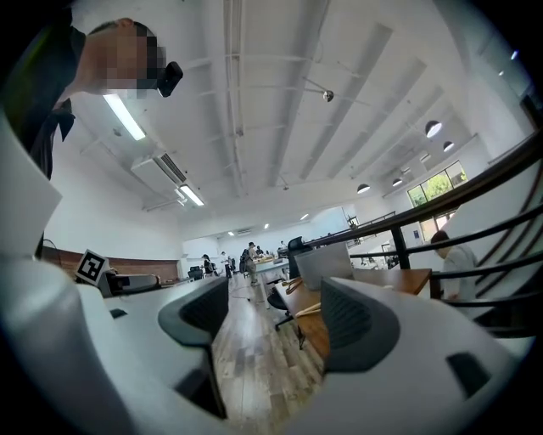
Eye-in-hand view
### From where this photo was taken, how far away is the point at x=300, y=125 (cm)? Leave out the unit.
279

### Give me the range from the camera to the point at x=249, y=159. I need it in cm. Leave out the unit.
341

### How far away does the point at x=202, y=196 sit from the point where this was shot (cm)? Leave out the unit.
412

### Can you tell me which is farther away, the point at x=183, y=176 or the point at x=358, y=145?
point at x=358, y=145

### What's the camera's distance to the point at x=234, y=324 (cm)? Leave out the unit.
160

